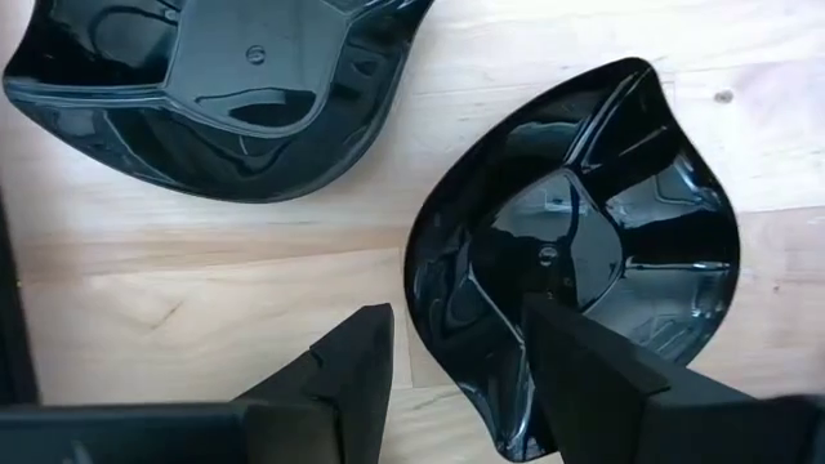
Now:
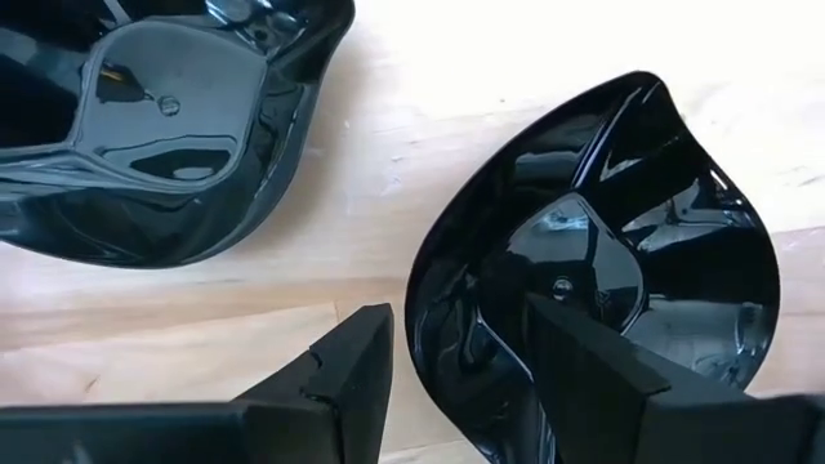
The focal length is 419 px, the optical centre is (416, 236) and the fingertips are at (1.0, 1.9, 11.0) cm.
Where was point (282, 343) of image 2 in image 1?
[349, 283]
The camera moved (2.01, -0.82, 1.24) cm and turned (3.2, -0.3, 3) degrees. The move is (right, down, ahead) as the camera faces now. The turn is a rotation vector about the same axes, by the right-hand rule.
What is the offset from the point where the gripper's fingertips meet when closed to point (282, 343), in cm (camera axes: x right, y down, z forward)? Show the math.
In image 1: (349, 283)
Lens distortion: small
Without the rotation = (349, 283) rotated by (-3.2, 0.3, -3) degrees = (354, 310)
Disparity in x = 354 − 282 = 72 px
Pixels from centre = 354 − 416 = -62 px
Depth = (focal length × move right − pixels from centre × move ahead) ÷ disparity = (419 × 2.01 − (-62) × 1.24) ÷ 72 = (842.19 − (-76.88)) ÷ 72 = 919.07 ÷ 72 = 12.8 cm
Right of the camera = (x − centre x) × depth ÷ focal length = (282 − 416) × 12.8 ÷ 419 = -4.1 cm
Down from the camera = (y − centre y) × depth ÷ focal length = (343 − 236) × 12.8 ÷ 419 = 3.3 cm
Offset = (right, down, depth) − fingertips = (-4.1, 3.3, 12.8) − (1.0, 1.9, 11.0) = (-5.1, 1.4, 1.8) cm
If I closed now, would that point be between the fingertips? no
